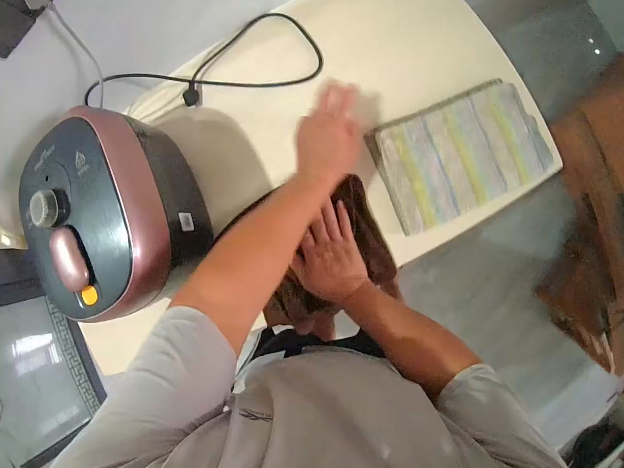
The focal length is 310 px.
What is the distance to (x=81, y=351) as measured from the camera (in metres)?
1.562

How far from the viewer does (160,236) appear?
0.367 metres

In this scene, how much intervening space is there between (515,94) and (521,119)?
1.96 inches

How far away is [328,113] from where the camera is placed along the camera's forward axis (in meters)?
0.437

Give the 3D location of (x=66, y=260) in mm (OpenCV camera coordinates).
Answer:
(-325, 41, 322)

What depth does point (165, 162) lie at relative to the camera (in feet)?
1.616

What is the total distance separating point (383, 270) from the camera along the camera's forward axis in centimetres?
52.6

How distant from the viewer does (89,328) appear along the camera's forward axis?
4.359ft

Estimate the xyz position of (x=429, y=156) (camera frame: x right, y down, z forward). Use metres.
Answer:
(0.201, -0.126, 0.490)

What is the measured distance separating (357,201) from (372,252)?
8.8cm

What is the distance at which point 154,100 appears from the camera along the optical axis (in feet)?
1.863

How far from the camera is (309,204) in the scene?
0.429 meters

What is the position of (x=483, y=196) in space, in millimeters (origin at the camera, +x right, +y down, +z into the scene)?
(301, -59, 485)

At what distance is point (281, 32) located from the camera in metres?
0.505
